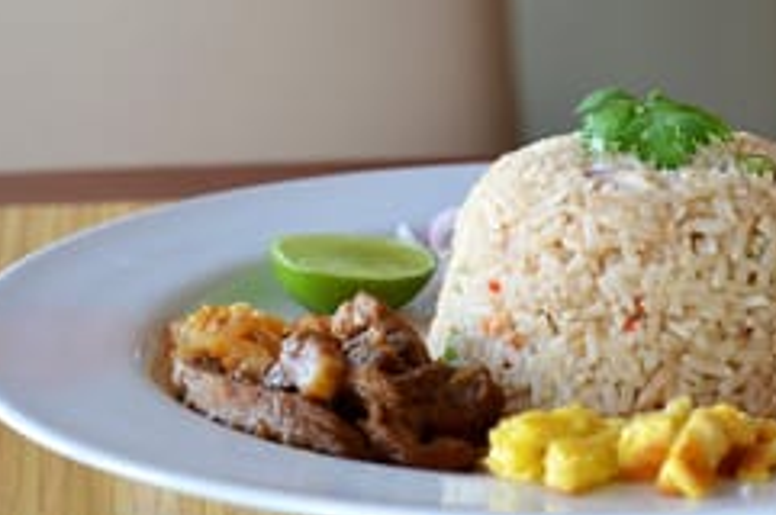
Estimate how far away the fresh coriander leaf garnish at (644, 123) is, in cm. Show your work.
Edge pixels: (585, 97), (724, 140)
Actual size: about 5.9 cm
Size in pixels = sqrt((724 - 585)^2 + (140 - 97)^2) = 145 px
Focal length: about 2570 px
Depth = focal length * actual size / size in pixels = 2570 * 5.9 / 145 = 104.6 cm
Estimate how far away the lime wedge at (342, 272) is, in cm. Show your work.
Edge pixels: (272, 272), (435, 272)
Actual size: about 7.0 cm
Size in pixels = 435 - 272 = 163 px
Depth = focal length * actual size / size in pixels = 2570 * 7.0 / 163 = 110.4 cm
